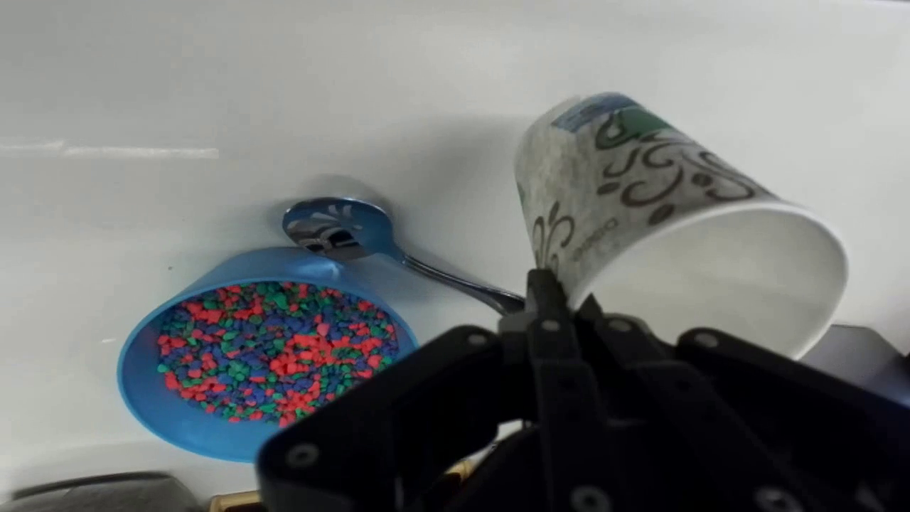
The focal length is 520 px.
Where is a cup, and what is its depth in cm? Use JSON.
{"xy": [662, 233], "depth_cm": 12.6}
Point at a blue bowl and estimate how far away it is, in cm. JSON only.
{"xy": [178, 422], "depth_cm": 33.7}
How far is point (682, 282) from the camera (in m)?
0.194
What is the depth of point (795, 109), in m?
0.350
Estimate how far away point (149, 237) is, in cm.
31.4
